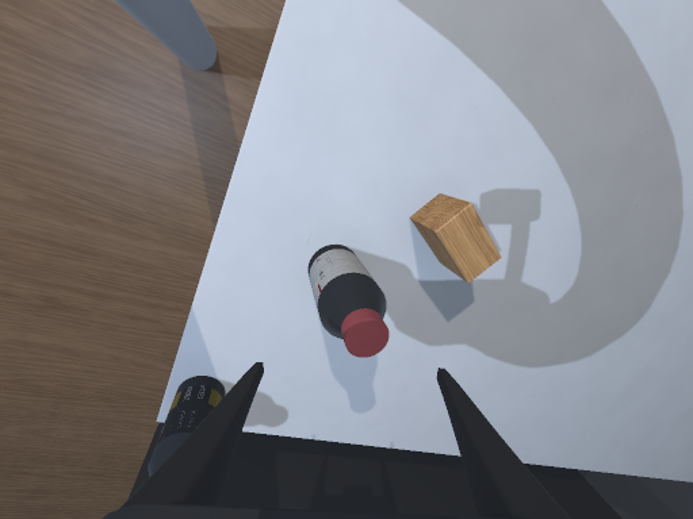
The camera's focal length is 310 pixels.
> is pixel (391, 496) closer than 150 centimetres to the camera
Yes
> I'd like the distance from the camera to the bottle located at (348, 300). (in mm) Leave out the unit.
213
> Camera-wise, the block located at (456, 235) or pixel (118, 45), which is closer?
block located at (456, 235)
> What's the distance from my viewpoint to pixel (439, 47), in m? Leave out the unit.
0.260
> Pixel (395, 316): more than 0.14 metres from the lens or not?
Yes
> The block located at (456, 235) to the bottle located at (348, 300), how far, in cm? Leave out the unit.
11.7
